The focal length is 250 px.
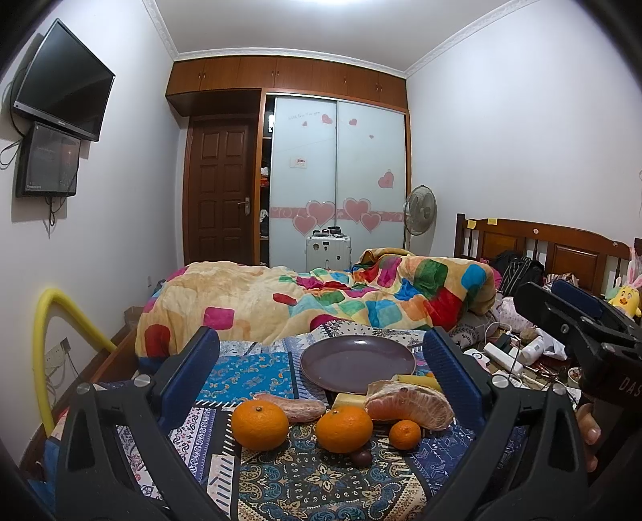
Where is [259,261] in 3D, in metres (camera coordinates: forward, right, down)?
(2.187, -0.568, 0.028)

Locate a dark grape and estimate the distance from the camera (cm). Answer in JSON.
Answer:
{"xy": [362, 457], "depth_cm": 19.1}

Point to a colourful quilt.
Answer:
(313, 297)

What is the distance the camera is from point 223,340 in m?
0.59

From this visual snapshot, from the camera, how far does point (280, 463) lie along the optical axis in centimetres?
19.4

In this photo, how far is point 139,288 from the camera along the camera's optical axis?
5.248 feet

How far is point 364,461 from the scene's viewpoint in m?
0.19

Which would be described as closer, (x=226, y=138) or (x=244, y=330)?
(x=244, y=330)

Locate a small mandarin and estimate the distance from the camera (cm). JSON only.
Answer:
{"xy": [404, 434], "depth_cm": 20.6}

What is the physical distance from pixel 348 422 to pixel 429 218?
6.606 feet

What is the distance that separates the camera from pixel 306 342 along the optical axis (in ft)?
1.92

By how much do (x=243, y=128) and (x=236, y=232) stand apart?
1.23 metres

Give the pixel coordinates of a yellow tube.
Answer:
[40,330]

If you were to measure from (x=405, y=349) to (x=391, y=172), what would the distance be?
2259mm

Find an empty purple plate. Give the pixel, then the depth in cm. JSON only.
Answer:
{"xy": [357, 363], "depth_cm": 40.4}

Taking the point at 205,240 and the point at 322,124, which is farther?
the point at 205,240

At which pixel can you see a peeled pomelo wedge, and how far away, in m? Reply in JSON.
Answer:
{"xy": [409, 404], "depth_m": 0.237}

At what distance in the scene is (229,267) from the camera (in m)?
1.05

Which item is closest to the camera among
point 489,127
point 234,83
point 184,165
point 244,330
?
point 244,330

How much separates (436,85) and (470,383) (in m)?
2.56

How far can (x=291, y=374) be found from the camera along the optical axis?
1.246 feet

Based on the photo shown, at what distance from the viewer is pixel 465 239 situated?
166.6 cm

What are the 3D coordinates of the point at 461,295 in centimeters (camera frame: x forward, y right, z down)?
(72.3, 46.6, 12.5)
